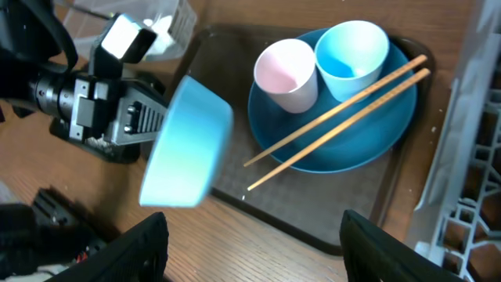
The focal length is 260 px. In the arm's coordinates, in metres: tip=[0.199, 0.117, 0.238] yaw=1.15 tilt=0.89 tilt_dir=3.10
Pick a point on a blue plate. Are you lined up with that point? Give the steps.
Blue plate: at (368, 139)
Where the gripper would land if lowered straight down: (333, 238)
Error right in the image ≈ 0.055 m
Error up in the image ≈ 0.114 m
Image right, in the arm's axes = (cos(yaw), sin(yaw)) = (cos(1.15), sin(1.15)) = (0.408, 0.913)
Image up, in the arm's axes = (-sin(yaw), cos(yaw)) = (-0.913, 0.408)
Move = error right × image right + error up × image up = 0.055 × (0.408, 0.913) + 0.114 × (-0.913, 0.408) = (-0.082, 0.097) m
Goal = tip + move = (0.199, 0.117) + (-0.082, 0.097) = (0.117, 0.214) m
Length of the move = √((-0.082)² + 0.097²) = 0.127 m
Lined up (within 0.02 m)? 0.127 ≥ 0.02, so no
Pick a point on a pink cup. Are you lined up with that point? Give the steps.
Pink cup: at (284, 67)
Where the gripper would land if lowered straight down: (333, 238)
Error right in the image ≈ -0.034 m
Error up in the image ≈ 0.216 m
Image right, in the arm's axes = (cos(yaw), sin(yaw)) = (cos(1.15), sin(1.15)) = (0.408, 0.913)
Image up, in the arm's axes = (-sin(yaw), cos(yaw)) = (-0.913, 0.408)
Move = error right × image right + error up × image up = -0.034 × (0.408, 0.913) + 0.216 × (-0.913, 0.408) = (-0.211, 0.057) m
Goal = tip + move = (0.199, 0.117) + (-0.211, 0.057) = (-0.012, 0.174) m
Length of the move = √((-0.211)² + 0.057²) = 0.219 m
Lined up (within 0.02 m)? 0.219 ≥ 0.02, so no
